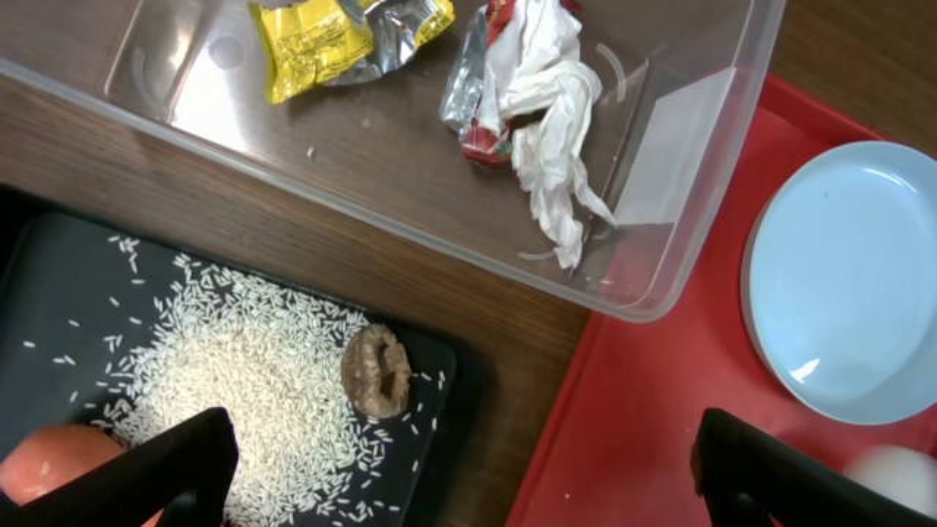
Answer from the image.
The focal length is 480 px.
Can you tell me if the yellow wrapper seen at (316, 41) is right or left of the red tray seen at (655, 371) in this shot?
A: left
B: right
A
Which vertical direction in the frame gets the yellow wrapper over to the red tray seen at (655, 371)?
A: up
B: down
B
